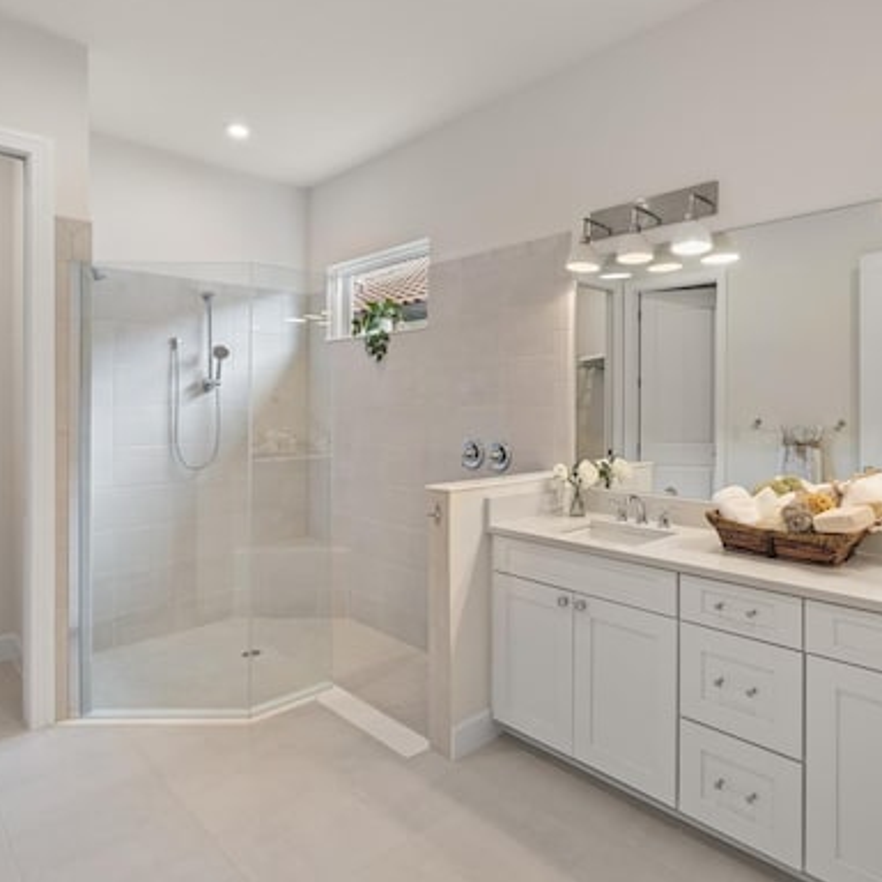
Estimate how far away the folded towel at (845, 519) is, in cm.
177.3
